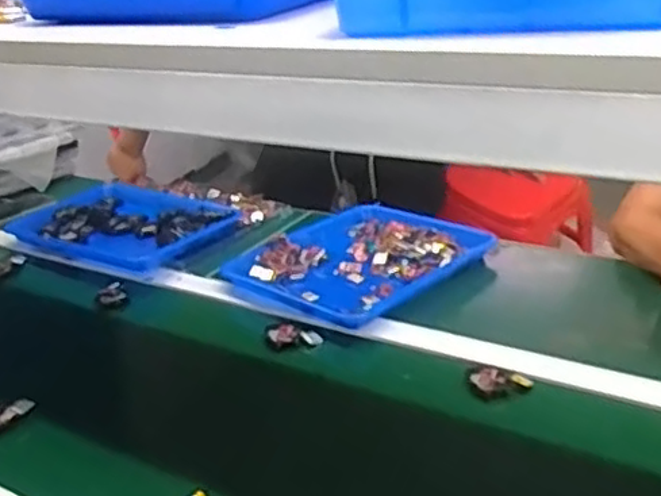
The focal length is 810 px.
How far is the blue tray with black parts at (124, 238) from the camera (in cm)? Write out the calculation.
Endpoints: (4, 229), (239, 218)
Real span ≈ 38.6 cm
Span in the image = sqrt((239 - 4)^2 + (229 - 218)^2) = 235 px
Depth = focal length * real span / span in the image = 810 * 38.6 / 235 = 133.0 cm
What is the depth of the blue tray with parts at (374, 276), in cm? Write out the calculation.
Endpoints: (218, 278), (495, 240)
Real span ≈ 39.4 cm
Span in the image = sqrt((495 - 218)^2 + (278 - 240)^2) = 280 px
Depth = focal length * real span / span in the image = 810 * 39.4 / 280 = 114.0 cm
